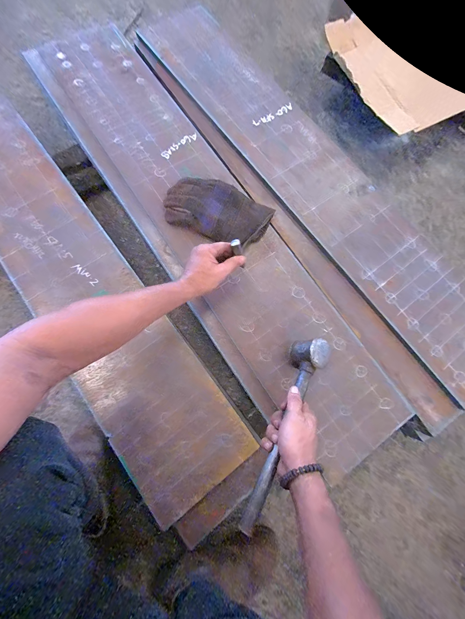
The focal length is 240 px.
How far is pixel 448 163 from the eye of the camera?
77.1 cm

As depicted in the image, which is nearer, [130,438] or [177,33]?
[130,438]

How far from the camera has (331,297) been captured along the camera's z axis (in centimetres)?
53.1

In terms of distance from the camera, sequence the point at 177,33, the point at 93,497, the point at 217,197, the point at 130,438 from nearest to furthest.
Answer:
the point at 93,497 → the point at 130,438 → the point at 217,197 → the point at 177,33

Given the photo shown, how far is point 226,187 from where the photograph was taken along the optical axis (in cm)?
52.8

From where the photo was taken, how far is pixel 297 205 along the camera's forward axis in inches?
22.35

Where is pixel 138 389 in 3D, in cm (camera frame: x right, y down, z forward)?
(-18.9, 16.2, 48.1)

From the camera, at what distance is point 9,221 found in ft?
1.796

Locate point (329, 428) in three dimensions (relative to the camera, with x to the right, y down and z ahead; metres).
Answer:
(0.183, 0.225, 0.450)

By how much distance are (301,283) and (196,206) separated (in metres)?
0.280

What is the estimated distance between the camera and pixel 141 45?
0.664m

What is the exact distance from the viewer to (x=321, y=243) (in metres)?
0.551

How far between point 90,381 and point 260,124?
73.2 cm

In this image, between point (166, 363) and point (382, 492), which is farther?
point (382, 492)

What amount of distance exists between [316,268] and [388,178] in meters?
0.506

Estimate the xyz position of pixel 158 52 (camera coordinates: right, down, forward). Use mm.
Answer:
(-205, -715, 662)

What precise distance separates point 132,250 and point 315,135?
0.576m

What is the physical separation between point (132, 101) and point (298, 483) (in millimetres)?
884

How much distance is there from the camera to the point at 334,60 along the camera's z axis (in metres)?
0.688

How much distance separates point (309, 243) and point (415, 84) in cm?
65.7

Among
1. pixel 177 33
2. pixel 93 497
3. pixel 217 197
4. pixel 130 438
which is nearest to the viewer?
pixel 93 497

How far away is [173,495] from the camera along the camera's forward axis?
432mm

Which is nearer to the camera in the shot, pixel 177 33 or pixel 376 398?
pixel 376 398
